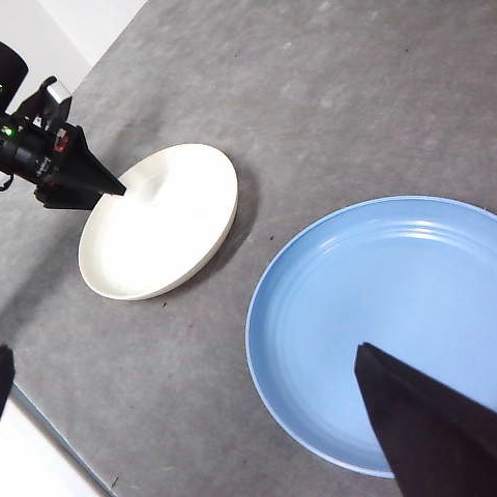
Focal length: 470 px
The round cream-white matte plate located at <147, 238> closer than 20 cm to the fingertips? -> No.
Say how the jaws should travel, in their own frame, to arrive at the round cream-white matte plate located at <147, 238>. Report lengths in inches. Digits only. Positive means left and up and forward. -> (1.6, -4.1, 14.9)
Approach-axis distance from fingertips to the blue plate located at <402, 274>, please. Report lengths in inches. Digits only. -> 8.1
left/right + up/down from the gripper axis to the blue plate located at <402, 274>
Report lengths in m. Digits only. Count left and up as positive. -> (-0.158, -0.070)
